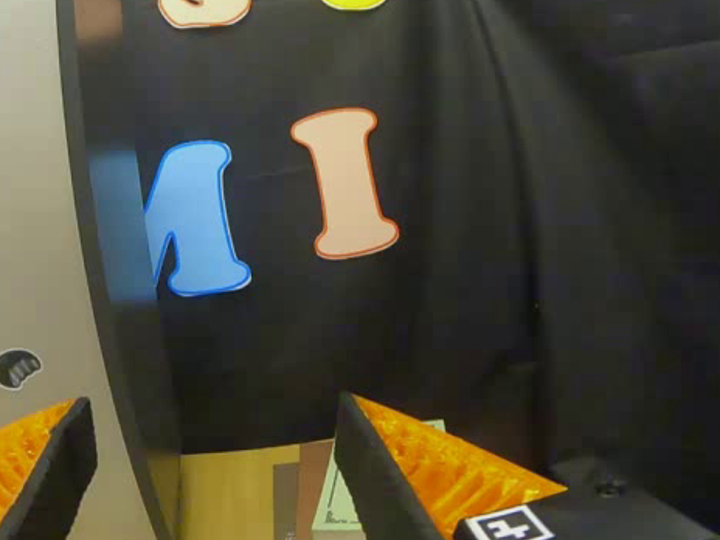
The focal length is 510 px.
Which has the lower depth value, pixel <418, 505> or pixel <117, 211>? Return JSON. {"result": "pixel <418, 505>"}
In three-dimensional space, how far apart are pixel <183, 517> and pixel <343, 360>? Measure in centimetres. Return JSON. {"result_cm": 43.2}
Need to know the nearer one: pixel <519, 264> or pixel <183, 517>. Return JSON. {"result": "pixel <183, 517>"}
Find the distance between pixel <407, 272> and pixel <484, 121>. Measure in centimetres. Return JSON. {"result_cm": 35.3}
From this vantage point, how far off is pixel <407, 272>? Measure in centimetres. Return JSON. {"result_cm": 94.2}
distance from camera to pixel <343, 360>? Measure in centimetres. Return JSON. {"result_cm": 93.1}
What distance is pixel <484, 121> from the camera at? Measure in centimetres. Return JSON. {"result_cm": 89.4}
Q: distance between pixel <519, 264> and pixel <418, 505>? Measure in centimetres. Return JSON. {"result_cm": 84.5}
